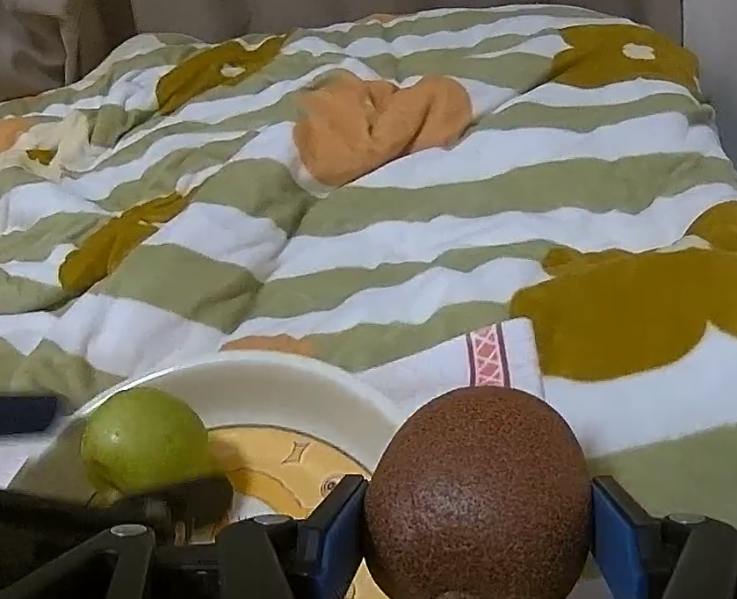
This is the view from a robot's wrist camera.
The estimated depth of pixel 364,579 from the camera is 0.21 metres.
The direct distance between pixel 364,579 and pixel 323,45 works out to 0.96 metres.
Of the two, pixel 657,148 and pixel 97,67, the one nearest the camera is pixel 657,148.
